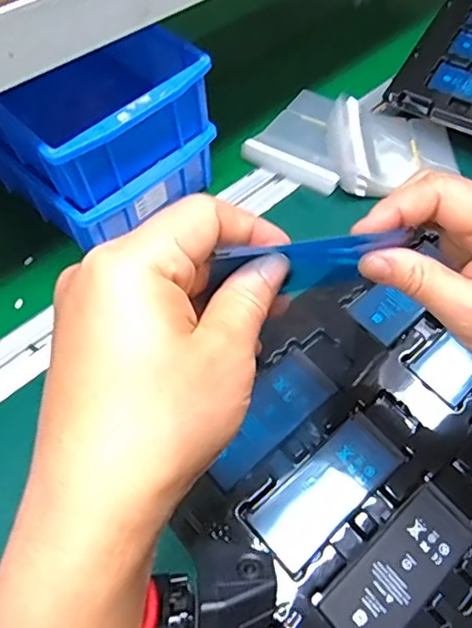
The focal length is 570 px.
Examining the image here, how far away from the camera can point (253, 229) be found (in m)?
0.217

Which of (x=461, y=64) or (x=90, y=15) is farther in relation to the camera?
(x=461, y=64)

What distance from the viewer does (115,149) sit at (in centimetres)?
39.5

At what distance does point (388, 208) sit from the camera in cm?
24.8

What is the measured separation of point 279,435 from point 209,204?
0.714 feet

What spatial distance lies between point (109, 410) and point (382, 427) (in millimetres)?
254

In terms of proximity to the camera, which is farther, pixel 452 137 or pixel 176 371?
pixel 452 137

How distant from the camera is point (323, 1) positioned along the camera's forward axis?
38.93 inches

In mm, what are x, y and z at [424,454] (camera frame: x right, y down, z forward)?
(125, 92, 368)

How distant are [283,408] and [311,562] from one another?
0.309ft

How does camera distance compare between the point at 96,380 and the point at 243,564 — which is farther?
the point at 243,564

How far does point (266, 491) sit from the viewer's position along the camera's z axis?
1.188 ft

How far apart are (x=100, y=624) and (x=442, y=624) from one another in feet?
0.739

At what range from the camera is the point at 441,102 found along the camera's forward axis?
0.507 meters

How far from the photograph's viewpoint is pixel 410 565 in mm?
335

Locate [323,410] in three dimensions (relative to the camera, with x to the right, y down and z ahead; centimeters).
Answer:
(6.1, 6.5, 38.6)

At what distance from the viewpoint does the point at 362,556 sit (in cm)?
34.1

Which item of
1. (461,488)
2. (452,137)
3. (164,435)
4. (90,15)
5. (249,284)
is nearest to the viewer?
(164,435)

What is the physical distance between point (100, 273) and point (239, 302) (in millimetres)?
52

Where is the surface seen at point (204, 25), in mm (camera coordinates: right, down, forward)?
(-57, -547, 1068)

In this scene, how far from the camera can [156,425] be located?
0.170 meters

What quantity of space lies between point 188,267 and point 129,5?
8.35 inches

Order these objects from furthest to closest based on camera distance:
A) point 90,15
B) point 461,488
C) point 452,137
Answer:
point 452,137, point 461,488, point 90,15
